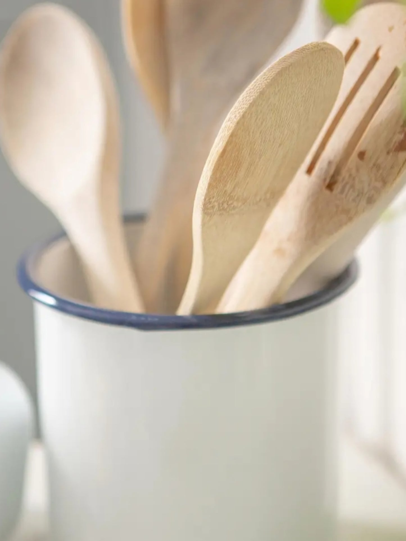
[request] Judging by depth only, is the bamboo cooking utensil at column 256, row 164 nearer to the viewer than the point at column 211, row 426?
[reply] Yes
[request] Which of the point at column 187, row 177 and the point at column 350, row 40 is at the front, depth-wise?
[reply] point at column 350, row 40
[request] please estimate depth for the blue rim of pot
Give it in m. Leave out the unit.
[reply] 0.386
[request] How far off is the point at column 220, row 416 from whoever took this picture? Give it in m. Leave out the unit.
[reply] 0.405
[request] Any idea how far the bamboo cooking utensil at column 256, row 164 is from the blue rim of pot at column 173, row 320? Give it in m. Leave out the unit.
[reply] 0.072
